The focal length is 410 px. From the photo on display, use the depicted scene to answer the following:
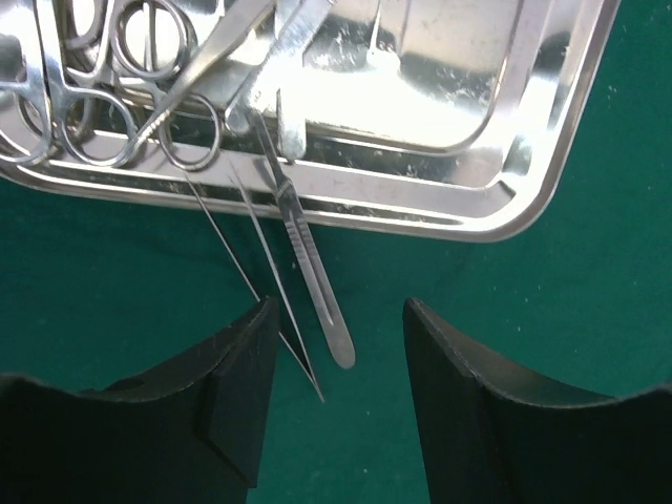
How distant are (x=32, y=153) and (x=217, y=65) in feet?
0.25

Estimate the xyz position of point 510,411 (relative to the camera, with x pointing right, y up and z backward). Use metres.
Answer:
(0.022, -0.020, -0.055)

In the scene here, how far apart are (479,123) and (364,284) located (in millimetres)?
91

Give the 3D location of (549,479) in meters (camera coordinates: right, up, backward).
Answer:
(0.026, -0.028, -0.052)

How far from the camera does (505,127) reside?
0.620ft

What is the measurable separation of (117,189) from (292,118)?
7.5 cm

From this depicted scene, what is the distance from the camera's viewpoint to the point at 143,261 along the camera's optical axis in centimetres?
17.5

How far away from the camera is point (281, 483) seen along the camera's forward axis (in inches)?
9.25

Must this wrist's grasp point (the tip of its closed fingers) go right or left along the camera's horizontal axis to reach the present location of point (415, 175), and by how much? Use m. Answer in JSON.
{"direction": "right", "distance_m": 0.033}

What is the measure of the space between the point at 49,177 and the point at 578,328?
0.28 meters

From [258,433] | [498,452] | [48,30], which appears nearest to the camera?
[498,452]

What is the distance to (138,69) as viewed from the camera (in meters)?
0.15

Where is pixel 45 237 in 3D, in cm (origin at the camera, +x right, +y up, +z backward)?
(-12.0, 0.8, -16.3)

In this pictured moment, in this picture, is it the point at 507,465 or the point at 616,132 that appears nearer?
the point at 507,465

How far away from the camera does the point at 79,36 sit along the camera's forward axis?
0.463 ft

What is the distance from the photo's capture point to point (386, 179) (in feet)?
0.61

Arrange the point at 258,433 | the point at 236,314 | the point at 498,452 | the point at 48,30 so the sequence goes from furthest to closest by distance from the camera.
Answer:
the point at 236,314 > the point at 48,30 > the point at 258,433 > the point at 498,452

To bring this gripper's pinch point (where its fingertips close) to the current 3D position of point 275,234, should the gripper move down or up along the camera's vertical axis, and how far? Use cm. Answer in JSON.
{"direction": "up", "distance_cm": 2.9}

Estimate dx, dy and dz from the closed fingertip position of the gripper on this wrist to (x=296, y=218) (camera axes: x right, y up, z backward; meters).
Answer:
(-0.020, 0.035, -0.033)

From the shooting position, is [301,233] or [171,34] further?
[301,233]

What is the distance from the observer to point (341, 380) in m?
0.22

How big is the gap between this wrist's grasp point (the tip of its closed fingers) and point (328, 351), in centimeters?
6.8

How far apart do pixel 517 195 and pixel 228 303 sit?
0.484 ft

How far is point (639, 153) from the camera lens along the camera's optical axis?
0.693ft

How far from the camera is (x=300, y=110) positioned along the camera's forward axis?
0.17 meters

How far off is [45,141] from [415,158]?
145 millimetres

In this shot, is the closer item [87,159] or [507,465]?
[507,465]
